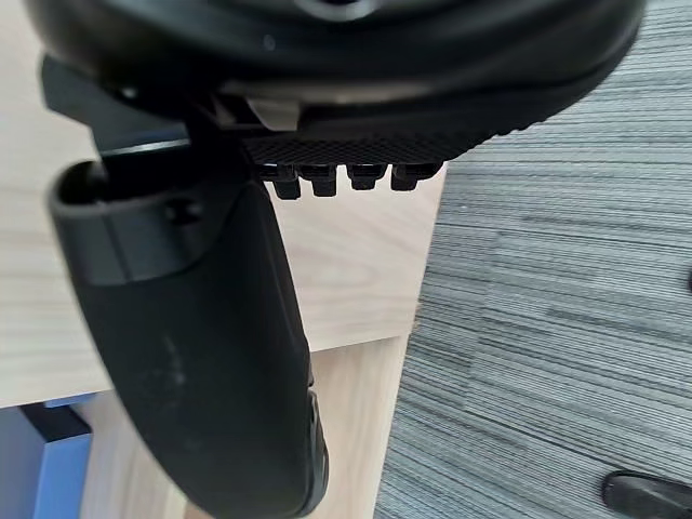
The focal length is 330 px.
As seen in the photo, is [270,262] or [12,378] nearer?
[270,262]

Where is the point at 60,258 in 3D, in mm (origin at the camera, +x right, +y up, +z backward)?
(-140, 2, -156)

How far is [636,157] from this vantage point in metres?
0.488

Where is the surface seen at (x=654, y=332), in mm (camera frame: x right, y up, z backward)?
(428, -99, -454)

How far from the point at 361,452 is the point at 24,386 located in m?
0.557

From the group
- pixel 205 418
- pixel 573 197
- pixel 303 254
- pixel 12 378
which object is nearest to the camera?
pixel 205 418

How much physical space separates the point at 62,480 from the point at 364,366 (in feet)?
1.426

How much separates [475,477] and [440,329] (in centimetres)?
25.0

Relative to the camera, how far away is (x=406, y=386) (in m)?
0.631

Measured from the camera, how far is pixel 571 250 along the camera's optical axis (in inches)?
20.43

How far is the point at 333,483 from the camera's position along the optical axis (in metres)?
0.611

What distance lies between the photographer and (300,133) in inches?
2.44

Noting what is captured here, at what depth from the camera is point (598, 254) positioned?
49.9 centimetres

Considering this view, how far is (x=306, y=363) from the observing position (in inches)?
3.39

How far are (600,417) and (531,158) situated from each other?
42.2 centimetres

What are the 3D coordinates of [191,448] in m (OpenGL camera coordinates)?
(-0.033, -0.039, -0.068)

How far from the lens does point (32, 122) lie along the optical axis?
13.9 cm

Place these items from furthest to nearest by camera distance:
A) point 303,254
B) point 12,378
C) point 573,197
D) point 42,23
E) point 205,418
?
point 573,197
point 303,254
point 12,378
point 205,418
point 42,23

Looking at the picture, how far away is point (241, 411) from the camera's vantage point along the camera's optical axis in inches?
2.65

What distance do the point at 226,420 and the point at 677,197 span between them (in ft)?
2.107

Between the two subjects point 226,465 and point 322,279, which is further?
point 322,279

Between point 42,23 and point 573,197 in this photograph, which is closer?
point 42,23

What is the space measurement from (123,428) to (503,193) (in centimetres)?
61.2
